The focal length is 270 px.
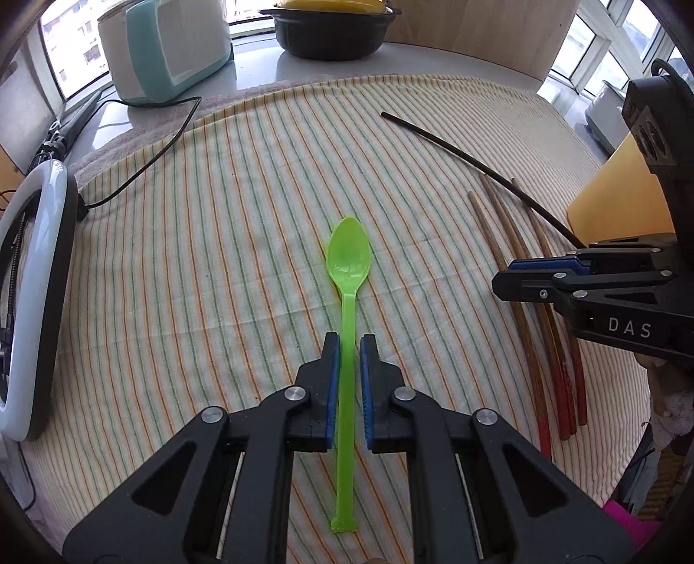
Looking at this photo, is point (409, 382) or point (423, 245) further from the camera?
point (423, 245)

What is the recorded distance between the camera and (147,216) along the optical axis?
0.475 ft

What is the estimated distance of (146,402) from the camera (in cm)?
10.2

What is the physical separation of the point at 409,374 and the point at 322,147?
0.540 feet

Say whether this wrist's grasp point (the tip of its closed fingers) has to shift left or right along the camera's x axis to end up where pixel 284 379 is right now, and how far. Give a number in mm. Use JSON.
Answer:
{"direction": "left", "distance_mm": 31}

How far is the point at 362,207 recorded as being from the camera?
16.6cm

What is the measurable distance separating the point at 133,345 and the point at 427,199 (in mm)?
211

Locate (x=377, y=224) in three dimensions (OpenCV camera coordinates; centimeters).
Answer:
(1.8, -3.0, 16.2)

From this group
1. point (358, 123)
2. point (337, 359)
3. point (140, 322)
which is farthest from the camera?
point (358, 123)

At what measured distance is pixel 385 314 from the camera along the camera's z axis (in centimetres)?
14.1

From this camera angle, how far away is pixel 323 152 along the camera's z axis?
18.2cm

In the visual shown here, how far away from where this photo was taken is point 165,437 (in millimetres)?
97

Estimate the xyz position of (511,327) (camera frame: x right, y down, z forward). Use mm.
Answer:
(106, 35, 146)

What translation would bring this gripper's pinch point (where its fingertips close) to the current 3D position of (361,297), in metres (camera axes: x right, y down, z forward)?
(0.007, -0.022, 0.012)

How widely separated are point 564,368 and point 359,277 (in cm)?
16.2

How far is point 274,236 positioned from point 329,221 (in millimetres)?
34

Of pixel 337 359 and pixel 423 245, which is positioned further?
pixel 423 245

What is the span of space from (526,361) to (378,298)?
10.9 centimetres

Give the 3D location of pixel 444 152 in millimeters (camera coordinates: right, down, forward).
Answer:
(83, -103, 201)

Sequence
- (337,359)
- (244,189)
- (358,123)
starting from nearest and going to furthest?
(337,359) < (244,189) < (358,123)

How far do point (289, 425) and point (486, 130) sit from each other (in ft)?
1.01

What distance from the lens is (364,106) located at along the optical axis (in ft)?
0.70

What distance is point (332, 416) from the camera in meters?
0.07

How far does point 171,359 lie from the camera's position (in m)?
0.12

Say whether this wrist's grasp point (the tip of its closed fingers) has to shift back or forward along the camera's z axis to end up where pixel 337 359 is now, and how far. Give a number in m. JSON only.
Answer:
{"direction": "back", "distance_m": 0.033}

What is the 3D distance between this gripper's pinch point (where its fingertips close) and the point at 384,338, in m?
0.02

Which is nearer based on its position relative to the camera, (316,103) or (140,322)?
(140,322)
